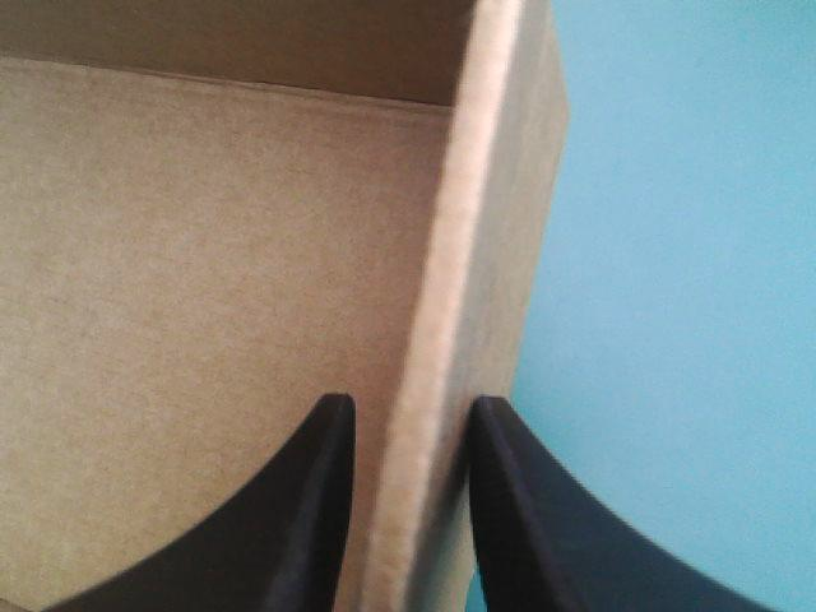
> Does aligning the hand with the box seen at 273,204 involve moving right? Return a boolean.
false
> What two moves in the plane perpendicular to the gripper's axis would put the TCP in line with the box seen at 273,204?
Move the gripper 3.7 cm left and 3.1 cm up.
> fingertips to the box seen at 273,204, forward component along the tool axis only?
Close to 6.3 cm.
